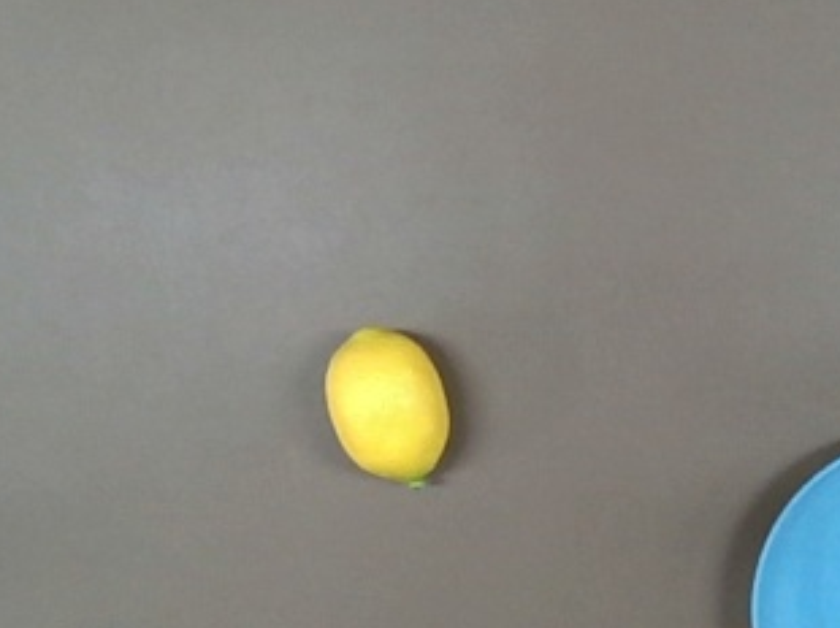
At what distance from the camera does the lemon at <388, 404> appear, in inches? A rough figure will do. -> Approximately 22 in
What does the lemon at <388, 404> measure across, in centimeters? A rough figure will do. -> Approximately 6 cm
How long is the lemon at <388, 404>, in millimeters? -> Approximately 91 mm
